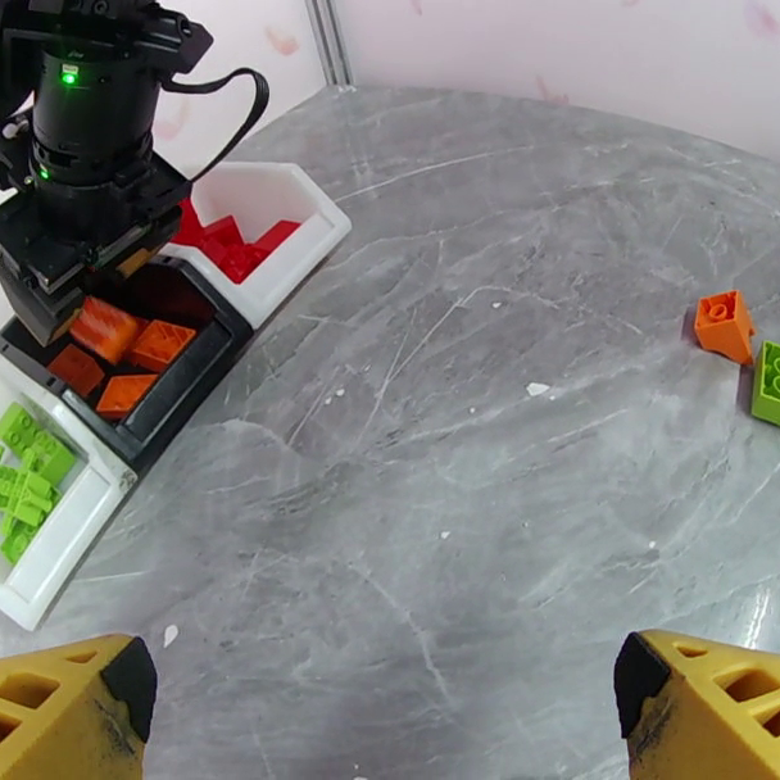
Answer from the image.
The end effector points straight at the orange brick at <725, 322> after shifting 20.7 centimeters right and 0.3 centimeters up.
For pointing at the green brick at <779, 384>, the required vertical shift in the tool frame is down.
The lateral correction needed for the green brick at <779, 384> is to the right.
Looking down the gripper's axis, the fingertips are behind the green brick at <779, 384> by 17.4 centimeters.
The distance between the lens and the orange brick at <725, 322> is 27.9 centimeters.
